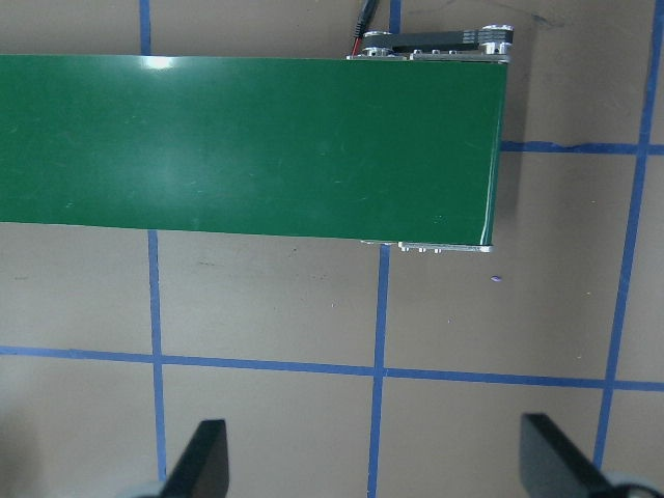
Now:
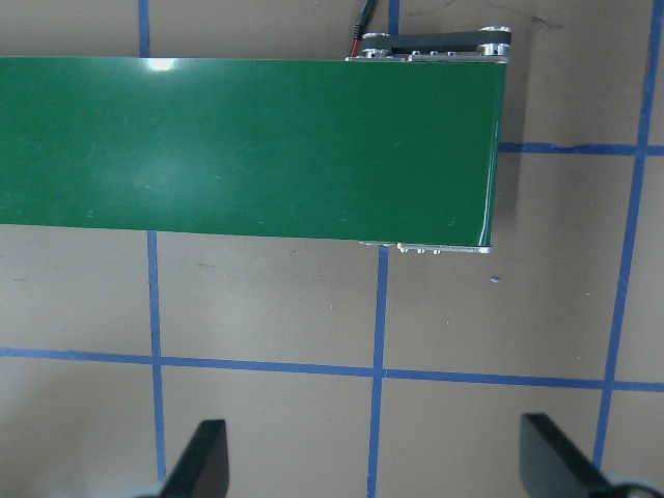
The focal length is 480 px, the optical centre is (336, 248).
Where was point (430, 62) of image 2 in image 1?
[431, 61]
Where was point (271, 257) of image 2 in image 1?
[272, 256]
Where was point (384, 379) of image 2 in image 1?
[385, 378]
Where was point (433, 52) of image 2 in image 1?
[434, 50]
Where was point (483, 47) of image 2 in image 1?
[485, 45]
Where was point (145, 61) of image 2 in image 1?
[146, 59]
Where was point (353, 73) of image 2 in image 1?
[354, 72]
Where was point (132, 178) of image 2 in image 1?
[133, 177]
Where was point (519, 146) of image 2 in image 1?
[520, 145]
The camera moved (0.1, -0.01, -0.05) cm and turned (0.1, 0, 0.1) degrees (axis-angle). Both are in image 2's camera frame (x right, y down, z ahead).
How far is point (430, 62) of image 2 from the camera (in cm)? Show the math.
Same point in image 1: (431, 61)
Lens distortion: small
Without the rotation = (431, 61) rotated by (-0.1, 0, -0.1) degrees = (431, 62)
Parallax in x = 431 − 430 = 1 px, too small to triangulate
Depth by eye ≈ 39.0 cm
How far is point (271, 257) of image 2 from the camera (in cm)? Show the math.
Same point in image 1: (272, 256)
Lens distortion: small
Without the rotation = (272, 256) rotated by (-0.1, 0, -0.1) degrees = (272, 257)
Parallax in x = 272 − 271 = 1 px, too small to triangulate
Depth by eye ≈ 50.5 cm
